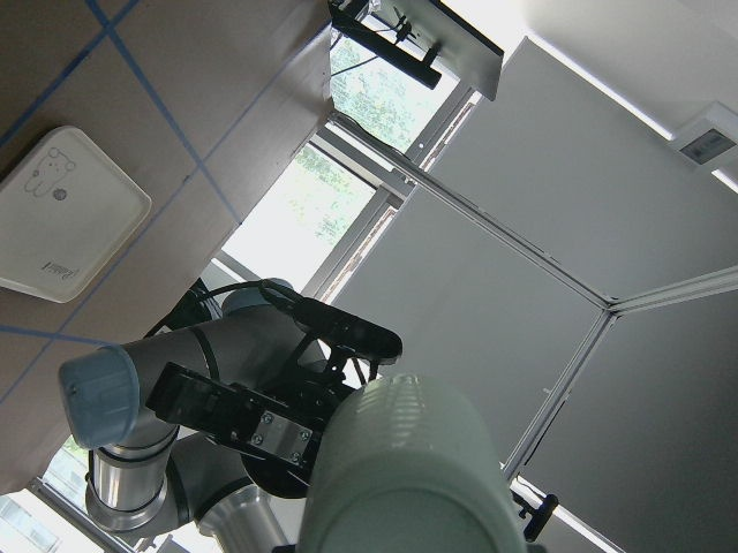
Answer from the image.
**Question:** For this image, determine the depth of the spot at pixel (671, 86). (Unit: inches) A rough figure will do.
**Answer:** I'd estimate 87 inches.

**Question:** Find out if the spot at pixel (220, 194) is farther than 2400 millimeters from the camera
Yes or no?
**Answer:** no

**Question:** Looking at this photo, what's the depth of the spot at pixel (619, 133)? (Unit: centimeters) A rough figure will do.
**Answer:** 248 centimeters or so.

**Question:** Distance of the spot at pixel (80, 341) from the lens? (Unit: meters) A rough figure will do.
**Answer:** Somewhere near 1.04 meters.

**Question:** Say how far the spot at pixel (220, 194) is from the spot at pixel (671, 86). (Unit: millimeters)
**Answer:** Somewhere around 1981 millimeters.

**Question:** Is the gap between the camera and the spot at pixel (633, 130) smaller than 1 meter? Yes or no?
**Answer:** no

